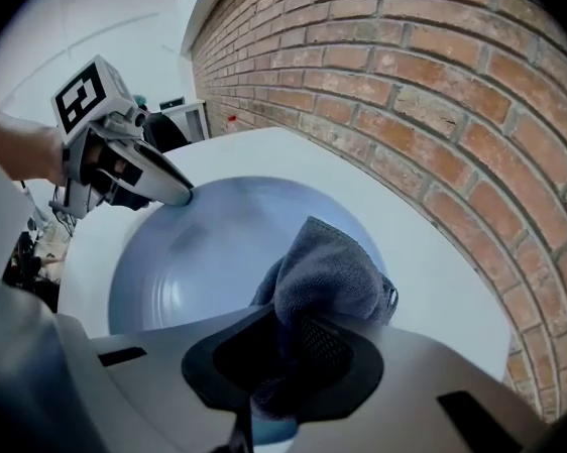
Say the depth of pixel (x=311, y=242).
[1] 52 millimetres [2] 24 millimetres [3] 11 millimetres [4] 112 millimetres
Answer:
4
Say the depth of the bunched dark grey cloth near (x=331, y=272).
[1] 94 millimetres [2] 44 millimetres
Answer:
1
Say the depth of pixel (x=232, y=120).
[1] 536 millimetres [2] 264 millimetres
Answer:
1
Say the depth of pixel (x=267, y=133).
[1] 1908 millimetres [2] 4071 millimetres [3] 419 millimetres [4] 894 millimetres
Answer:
3
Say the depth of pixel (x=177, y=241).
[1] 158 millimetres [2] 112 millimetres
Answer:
1
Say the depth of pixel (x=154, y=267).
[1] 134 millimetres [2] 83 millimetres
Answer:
1
